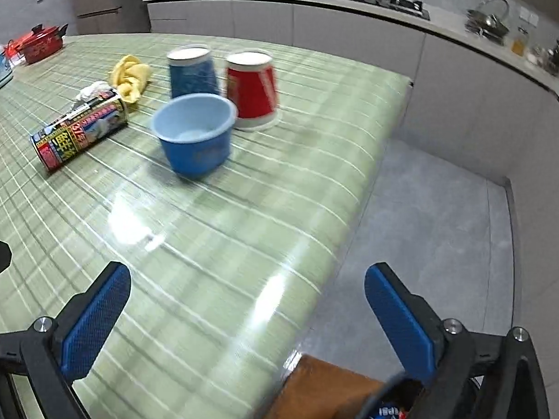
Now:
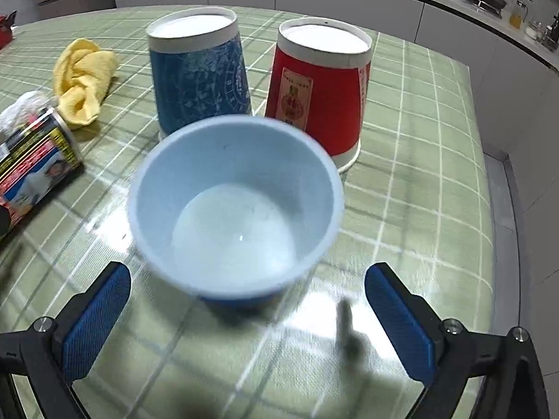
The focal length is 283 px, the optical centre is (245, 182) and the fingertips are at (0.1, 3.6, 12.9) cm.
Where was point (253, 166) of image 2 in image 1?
[206, 117]
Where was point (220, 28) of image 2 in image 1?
[202, 55]
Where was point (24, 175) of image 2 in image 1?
[96, 119]
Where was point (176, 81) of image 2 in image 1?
[178, 79]
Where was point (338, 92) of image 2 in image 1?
[251, 84]
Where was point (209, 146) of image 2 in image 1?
[185, 108]
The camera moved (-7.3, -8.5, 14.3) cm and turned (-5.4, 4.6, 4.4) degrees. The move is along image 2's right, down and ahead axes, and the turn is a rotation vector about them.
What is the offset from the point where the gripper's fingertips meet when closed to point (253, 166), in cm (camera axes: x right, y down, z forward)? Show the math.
Match in image 1: (206, 117)
Lens distortion: small
With the camera's turn undone = (206, 117) rotated by (5.4, -4.6, -4.4) degrees = (175, 91)
Shift in x = 175 - 253 = -78 px
Pixels from centre = 175 - 245 = -70 px
Depth = (focal length * move right - pixels from centre * move ahead) / shift = (283 * (-7.3) - (-70) * 14.3) / (-78) = (-2065.9 - (-1001)) / (-78) = -1064.9 / (-78) = 13.7 cm
Right of the camera = (x - centre x) * depth / focal length = (253 - 245) * 13.7 / 283 = 0.4 cm
Down from the camera = (y - centre y) * depth / focal length = (166 - 182) * 13.7 / 283 = -0.8 cm
Offset = (right, down, depth) - fingertips = (0.4, -0.8, 13.7) - (0.1, 3.6, 12.9) = (0.3, -4.4, 0.8) cm
Is that point where the fingertips would close? no
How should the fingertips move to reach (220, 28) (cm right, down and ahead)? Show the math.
Match in image 1: (202, 55)
Lens distortion: too large to triangulate
Depth ≈ 12.7 cm
Right of the camera ≈ -1.3 cm
Down from the camera ≈ -7.8 cm
Offset = (right, down, depth) - fingertips = (-1.3, -7.8, 12.7) - (0.1, 3.6, 12.9) = (-1.4, -11.4, -0.2) cm
Is that point where the fingertips would close? no
